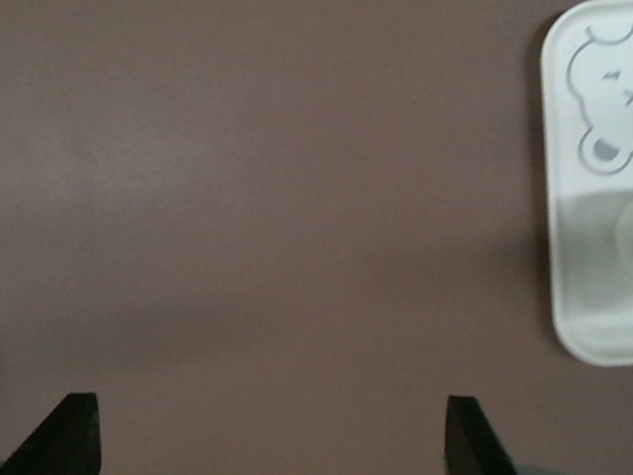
the surface at <460, 55> distance from lens (centimetres) ... 36.2
camera-to-surface at <221, 153> distance (centimetres) ... 38.6
tray in view ... YES
